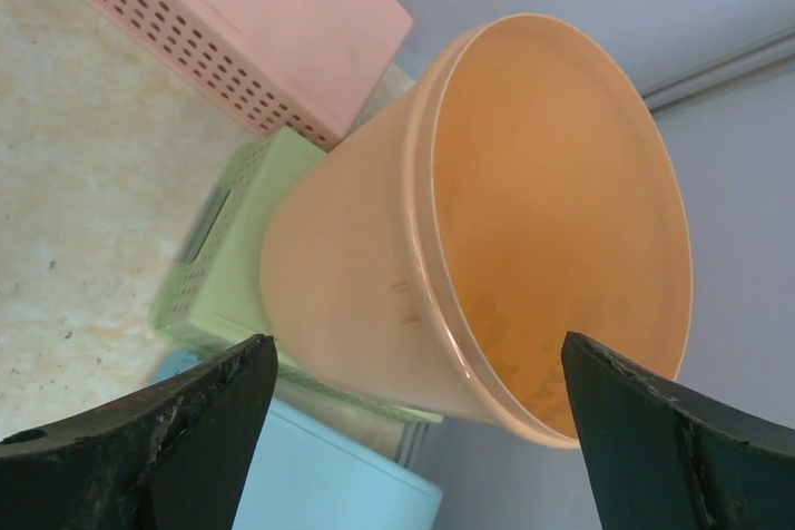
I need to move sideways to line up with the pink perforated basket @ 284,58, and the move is 128 millimetres to the left.
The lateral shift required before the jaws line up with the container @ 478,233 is 47 millimetres to the right.
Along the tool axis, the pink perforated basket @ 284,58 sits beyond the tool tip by 345 millimetres.
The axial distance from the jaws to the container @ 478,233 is 229 millimetres.
